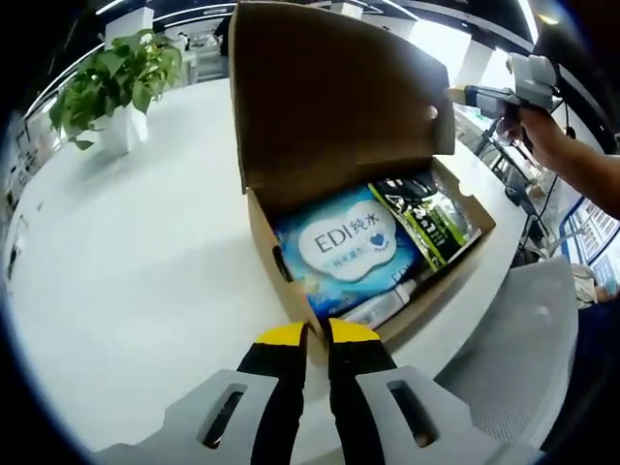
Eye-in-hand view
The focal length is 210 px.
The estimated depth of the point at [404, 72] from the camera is 170 mm.
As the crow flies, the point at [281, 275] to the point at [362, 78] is 196 mm.
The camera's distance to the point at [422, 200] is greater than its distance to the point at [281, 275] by 92 mm.
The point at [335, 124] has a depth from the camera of 172 mm.
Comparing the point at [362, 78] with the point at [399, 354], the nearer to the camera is the point at [362, 78].
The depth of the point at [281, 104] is 142 mm.
